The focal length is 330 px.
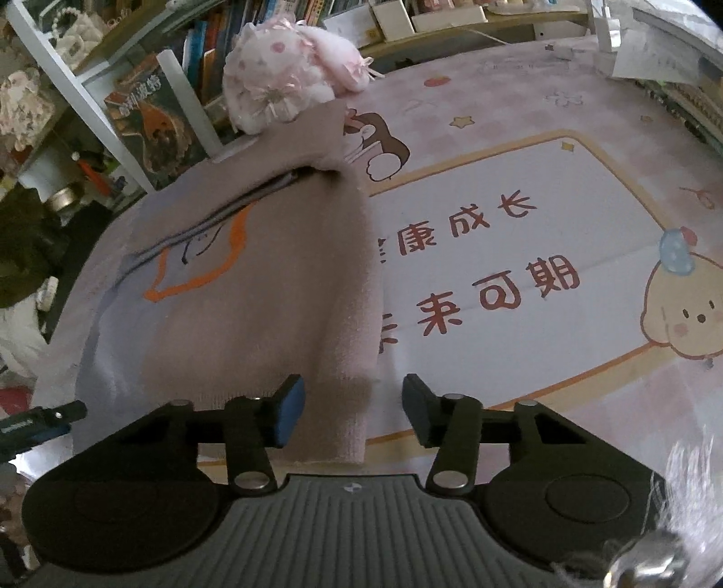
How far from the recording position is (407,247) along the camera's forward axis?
0.722ft

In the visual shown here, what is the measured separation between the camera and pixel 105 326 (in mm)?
326

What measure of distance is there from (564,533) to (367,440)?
128mm

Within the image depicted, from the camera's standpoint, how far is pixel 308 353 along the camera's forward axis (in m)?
0.19

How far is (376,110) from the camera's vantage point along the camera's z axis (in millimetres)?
368

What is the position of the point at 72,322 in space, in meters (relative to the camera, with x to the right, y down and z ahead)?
(-0.472, 0.035, 0.429)

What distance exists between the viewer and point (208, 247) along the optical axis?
0.31 meters

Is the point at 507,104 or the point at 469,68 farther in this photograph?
the point at 469,68

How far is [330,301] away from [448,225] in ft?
0.31

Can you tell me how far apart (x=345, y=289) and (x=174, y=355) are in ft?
0.44

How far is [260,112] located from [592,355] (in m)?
0.49

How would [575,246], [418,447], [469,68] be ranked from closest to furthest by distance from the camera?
[418,447] → [575,246] → [469,68]

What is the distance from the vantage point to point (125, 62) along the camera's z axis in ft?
1.75

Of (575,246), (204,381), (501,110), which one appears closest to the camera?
(575,246)

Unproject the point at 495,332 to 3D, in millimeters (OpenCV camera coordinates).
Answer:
(76, 16, 164)

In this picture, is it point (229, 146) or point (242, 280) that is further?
point (229, 146)

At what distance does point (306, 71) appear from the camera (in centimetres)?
38.4

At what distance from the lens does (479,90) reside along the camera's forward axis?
313mm

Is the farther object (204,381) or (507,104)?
(507,104)

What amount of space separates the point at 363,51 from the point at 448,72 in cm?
16.9

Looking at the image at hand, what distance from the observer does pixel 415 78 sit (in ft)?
1.29

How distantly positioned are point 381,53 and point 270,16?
0.21 meters

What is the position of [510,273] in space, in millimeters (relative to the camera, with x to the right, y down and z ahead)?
(92, -16, 178)
